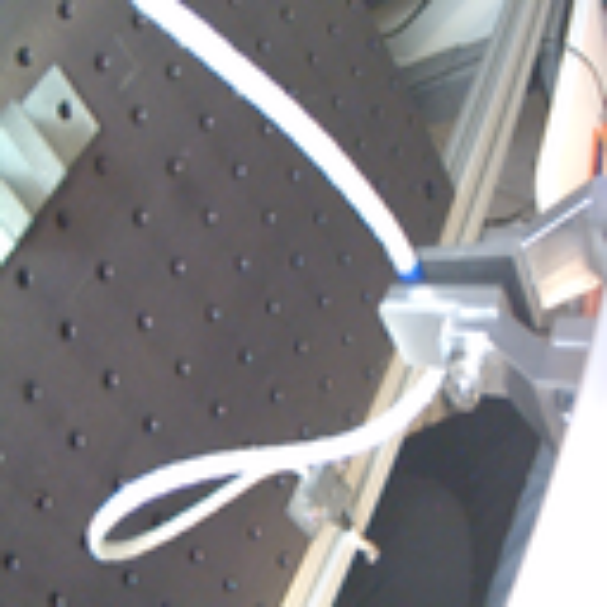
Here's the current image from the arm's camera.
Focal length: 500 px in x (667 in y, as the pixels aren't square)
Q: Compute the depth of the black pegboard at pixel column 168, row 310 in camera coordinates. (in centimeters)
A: Roughly 21.8 cm
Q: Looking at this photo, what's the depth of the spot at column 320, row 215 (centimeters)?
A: Roughly 27.4 cm
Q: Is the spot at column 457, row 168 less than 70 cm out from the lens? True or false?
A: True
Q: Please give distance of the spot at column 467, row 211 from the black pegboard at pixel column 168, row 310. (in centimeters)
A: Roughly 26.5 cm
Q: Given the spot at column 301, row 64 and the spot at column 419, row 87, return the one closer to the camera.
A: The spot at column 301, row 64
